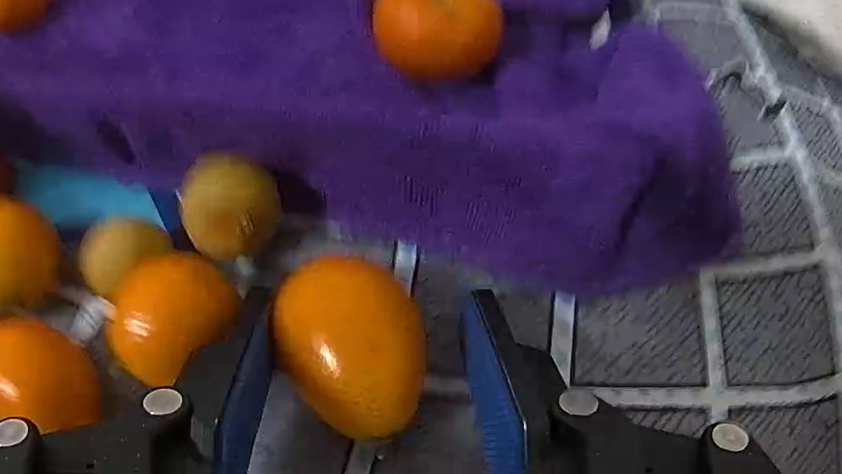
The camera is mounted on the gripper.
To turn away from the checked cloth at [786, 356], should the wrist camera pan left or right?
Left.
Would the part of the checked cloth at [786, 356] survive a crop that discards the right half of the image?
No.
